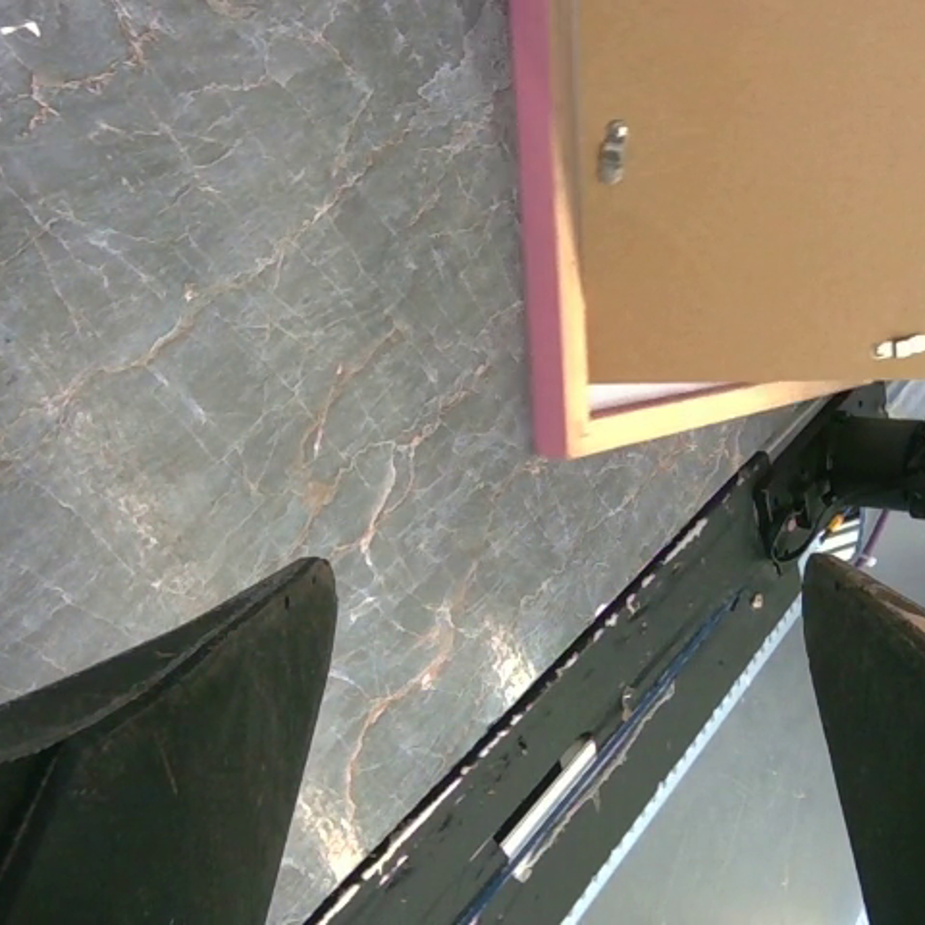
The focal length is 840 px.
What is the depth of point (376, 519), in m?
0.307
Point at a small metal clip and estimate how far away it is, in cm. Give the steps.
Location: (611, 155)
Edges: (608, 184), (615, 121)
Size in the image = sqrt((615 - 608)**2 + (184 - 121)**2) = 63 px
Physical size ~ 2.3 cm
Depth = focal length * physical size / size in the image = 840 * 2.3 / 63 = 30.7 cm
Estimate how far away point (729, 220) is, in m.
0.333
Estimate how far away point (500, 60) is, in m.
0.332
